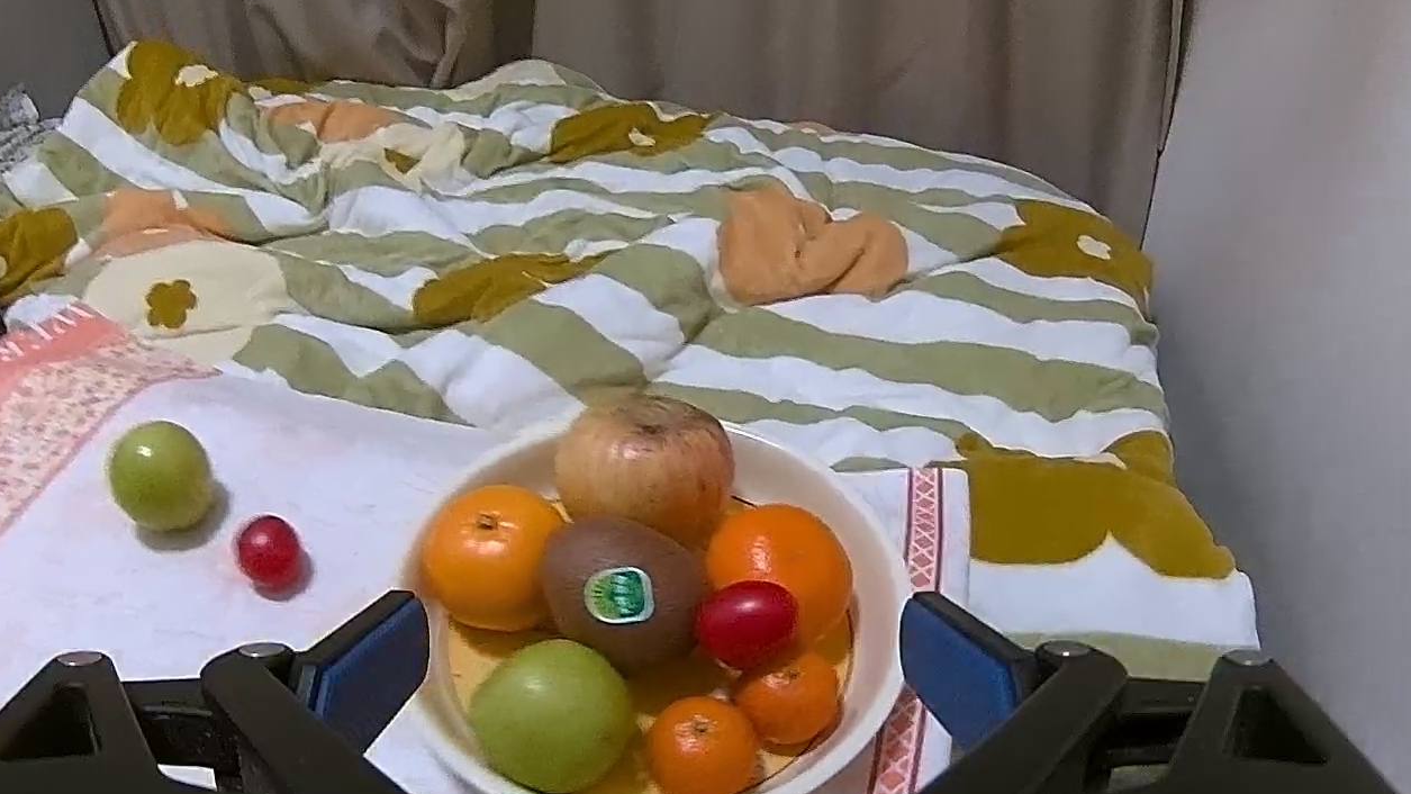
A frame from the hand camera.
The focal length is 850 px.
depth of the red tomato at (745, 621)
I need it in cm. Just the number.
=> 27.2
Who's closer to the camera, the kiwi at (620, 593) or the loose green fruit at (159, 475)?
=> kiwi
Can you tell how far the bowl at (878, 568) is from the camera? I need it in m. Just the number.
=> 0.323
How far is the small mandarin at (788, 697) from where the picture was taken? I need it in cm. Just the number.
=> 27.4
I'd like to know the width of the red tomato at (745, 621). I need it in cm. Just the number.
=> 3.4
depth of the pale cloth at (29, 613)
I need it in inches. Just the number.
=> 12.6
